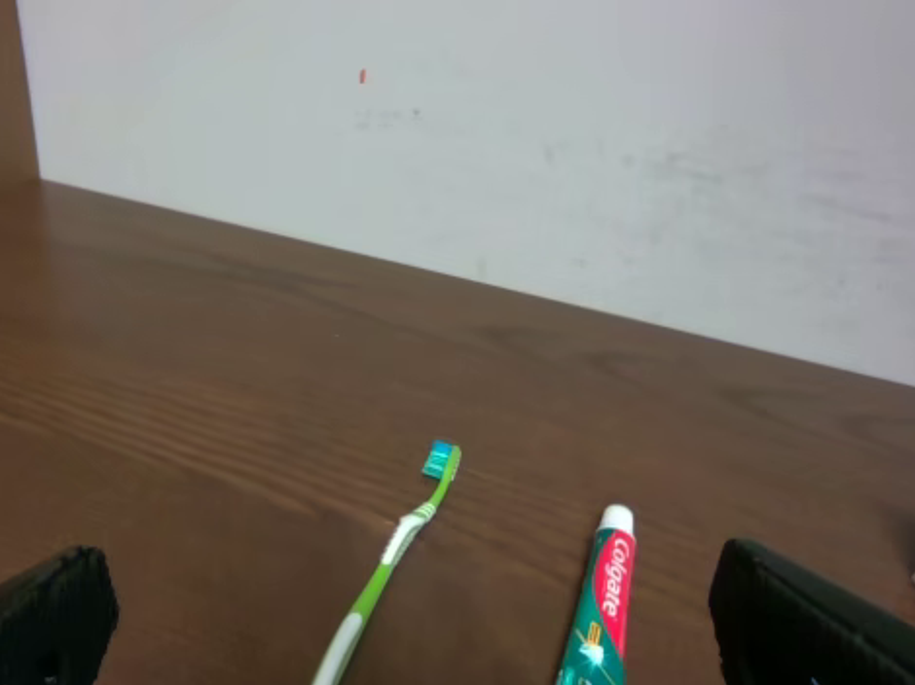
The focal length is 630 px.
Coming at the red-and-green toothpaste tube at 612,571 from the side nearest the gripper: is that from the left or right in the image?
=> left
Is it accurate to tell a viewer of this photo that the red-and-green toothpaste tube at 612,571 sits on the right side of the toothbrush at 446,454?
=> yes
